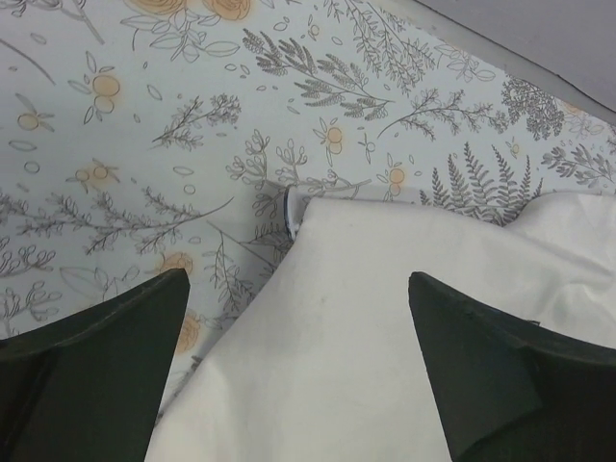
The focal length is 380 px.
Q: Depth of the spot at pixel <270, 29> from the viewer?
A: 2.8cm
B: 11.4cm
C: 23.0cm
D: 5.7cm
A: C
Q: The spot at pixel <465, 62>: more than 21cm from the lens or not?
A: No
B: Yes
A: B
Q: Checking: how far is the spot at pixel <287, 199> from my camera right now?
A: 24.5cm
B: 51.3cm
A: A
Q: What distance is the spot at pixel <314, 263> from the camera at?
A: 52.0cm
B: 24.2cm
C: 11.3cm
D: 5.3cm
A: B
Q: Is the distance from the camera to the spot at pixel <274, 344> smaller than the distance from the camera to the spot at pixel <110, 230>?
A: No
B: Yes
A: A
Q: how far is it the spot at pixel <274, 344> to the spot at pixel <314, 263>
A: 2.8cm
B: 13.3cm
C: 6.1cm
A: C
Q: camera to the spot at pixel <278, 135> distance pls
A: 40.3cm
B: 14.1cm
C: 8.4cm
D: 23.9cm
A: D
